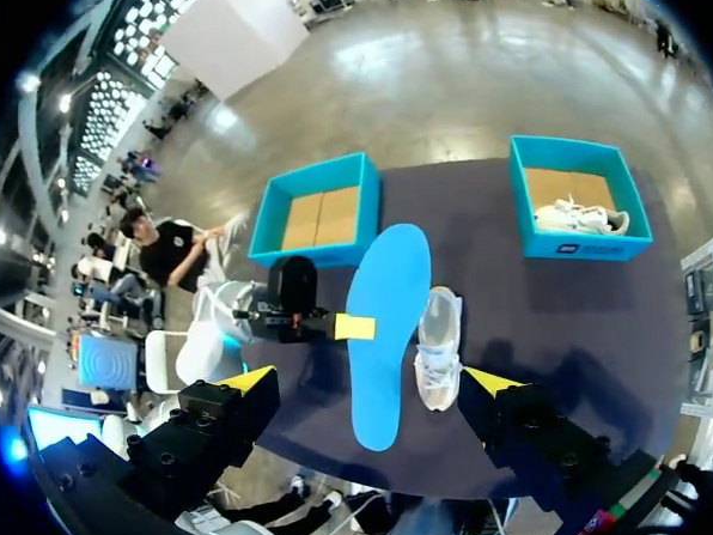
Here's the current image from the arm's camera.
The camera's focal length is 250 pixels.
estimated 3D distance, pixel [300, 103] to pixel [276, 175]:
4.3 feet
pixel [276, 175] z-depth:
7.8 feet
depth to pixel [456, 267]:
2.0 feet
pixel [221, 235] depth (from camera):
5.1 feet
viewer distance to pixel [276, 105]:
10.1 feet
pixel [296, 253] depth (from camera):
2.2 feet
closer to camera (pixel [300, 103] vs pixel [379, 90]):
pixel [379, 90]
